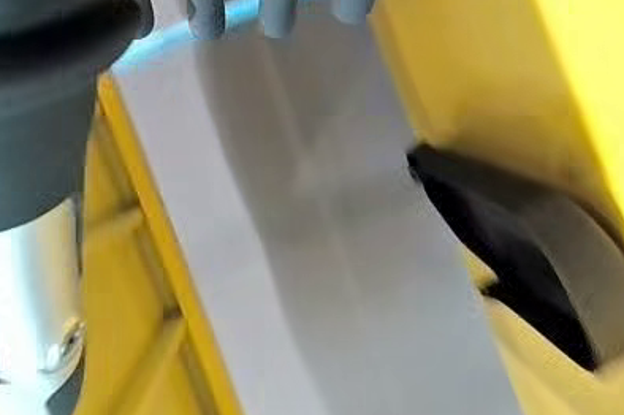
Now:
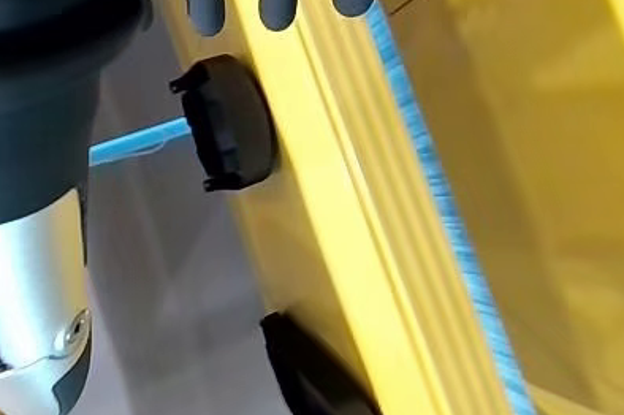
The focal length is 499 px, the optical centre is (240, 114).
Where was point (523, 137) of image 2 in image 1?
out of view
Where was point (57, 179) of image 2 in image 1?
on the gripper
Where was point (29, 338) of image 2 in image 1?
on the gripper
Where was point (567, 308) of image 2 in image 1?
out of view
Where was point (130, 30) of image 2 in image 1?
on the gripper
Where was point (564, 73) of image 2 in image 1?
out of view
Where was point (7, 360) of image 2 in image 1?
on the gripper
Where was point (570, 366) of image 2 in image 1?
out of view
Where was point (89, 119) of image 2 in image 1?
on the gripper
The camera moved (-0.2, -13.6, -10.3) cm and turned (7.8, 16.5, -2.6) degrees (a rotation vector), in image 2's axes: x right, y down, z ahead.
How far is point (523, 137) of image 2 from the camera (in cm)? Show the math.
In image 1: out of view, so can't triangulate
Depth by eye ≈ 57.0 cm
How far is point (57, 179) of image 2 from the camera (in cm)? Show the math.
In image 1: it moves with the camera, so can't triangulate
Depth by eye ≈ 6.8 cm
